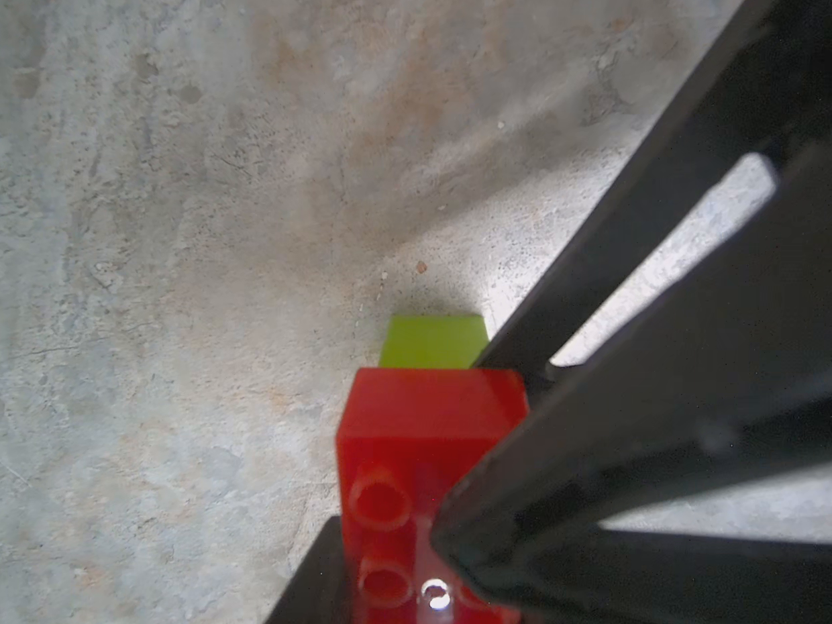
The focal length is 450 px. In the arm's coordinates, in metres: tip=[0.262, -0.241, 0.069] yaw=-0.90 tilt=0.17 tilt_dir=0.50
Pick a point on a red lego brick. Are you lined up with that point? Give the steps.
Red lego brick: pixel (421, 425)
Spot straight below the gripper: (442, 535)
Gap right in the picture ≈ -0.003 m
Gap up in the picture ≈ 0.035 m
Picture right, in the arm's axes = (cos(yaw), sin(yaw)) = (cos(-0.90), sin(-0.90)) = (0.622, -0.783)
Picture up, in the arm's axes = (-sin(yaw), cos(yaw)) = (0.783, 0.622)
Move = gap right × picture right + gap up × picture up = -0.003 × (0.622, -0.783) + 0.035 × (0.783, 0.622) = (0.026, 0.024) m
Goal = tip + move = (0.262, -0.241) + (0.026, 0.024) = (0.288, -0.217) m
Length of the move = √(0.026² + 0.024²) = 0.035 m
Lined up (within 0.02 m)? 0.035 ≥ 0.02, so no
